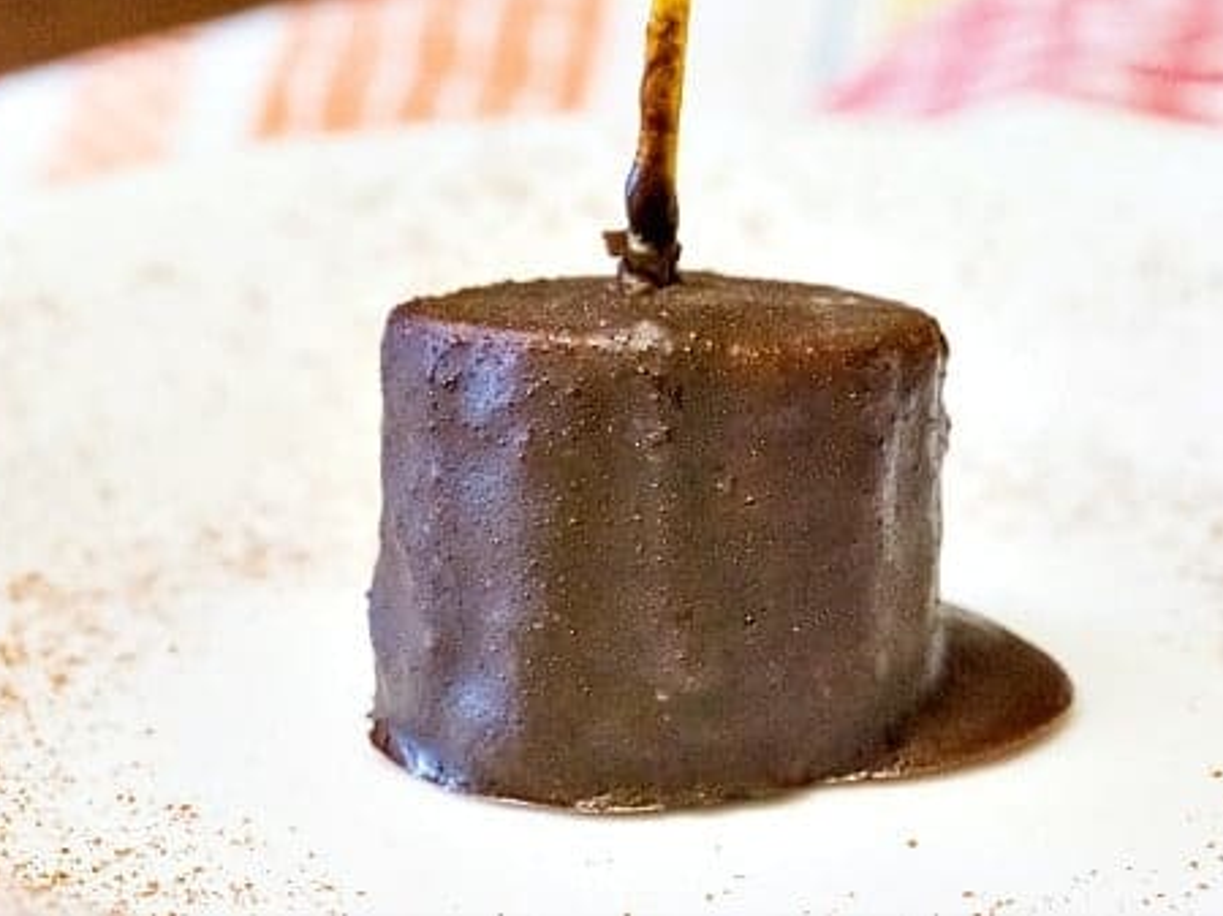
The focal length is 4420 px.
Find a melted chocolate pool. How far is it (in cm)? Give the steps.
Position in the image: (977, 702)
Opposite edges: (824, 781), (1044, 653)
Size in the image = √((1044 - 824)² + (781 - 653)²) = 255 px
True size ≈ 1.5 cm
Distance from the camera = focal length · true size / size in the image = 4420 · 1.5 / 255 = 26.0 cm
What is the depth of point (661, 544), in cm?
24.4
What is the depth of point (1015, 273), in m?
0.311
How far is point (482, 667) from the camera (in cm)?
24.6
